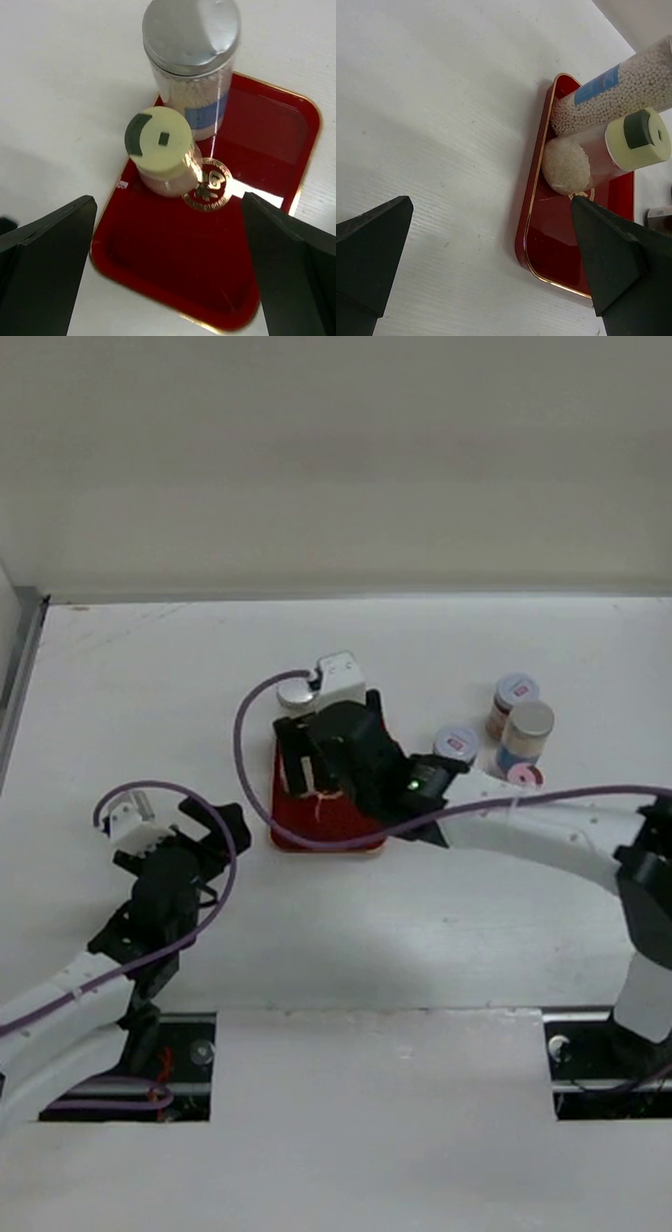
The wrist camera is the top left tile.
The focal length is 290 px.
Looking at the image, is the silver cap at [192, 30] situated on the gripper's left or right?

Right

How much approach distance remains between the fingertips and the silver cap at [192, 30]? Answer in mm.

~82 millimetres

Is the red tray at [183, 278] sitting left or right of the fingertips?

Right

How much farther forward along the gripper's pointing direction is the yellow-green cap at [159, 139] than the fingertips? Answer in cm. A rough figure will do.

~6 centimetres

